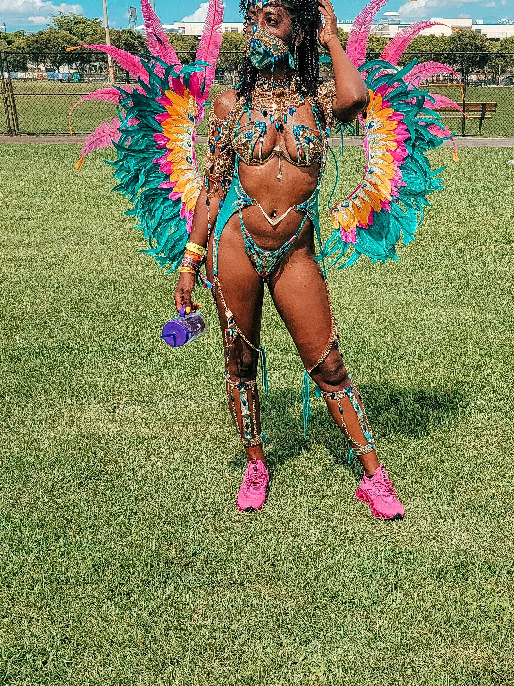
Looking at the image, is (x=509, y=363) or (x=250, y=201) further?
(x=509, y=363)

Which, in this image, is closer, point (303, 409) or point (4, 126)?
point (303, 409)

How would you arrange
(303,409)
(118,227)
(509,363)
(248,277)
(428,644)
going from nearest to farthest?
(428,644), (248,277), (303,409), (509,363), (118,227)

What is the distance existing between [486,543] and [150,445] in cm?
198

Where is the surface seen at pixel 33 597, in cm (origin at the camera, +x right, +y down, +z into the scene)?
(-91, 103, 317)

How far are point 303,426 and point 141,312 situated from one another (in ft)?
9.74

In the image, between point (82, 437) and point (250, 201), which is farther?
point (82, 437)

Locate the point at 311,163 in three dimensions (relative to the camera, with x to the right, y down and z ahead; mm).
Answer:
(238, -783, 3240)

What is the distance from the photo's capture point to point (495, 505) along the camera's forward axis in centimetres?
368

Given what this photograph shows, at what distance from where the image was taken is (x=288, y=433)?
15.0 feet

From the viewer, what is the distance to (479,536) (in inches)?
135

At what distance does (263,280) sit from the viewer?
344 cm

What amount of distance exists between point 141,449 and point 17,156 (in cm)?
1303

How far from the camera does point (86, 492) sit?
3.96 m

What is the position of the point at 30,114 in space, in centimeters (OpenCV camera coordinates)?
(-890, -902, 2995)

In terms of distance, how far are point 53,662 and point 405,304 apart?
4.82 m

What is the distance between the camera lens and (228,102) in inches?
132

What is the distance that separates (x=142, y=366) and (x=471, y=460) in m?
2.57

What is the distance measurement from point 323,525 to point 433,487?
674 millimetres

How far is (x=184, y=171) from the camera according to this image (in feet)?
12.4

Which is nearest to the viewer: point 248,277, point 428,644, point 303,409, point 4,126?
point 428,644

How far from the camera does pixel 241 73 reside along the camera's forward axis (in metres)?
3.28

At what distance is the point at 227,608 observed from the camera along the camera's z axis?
10.00ft
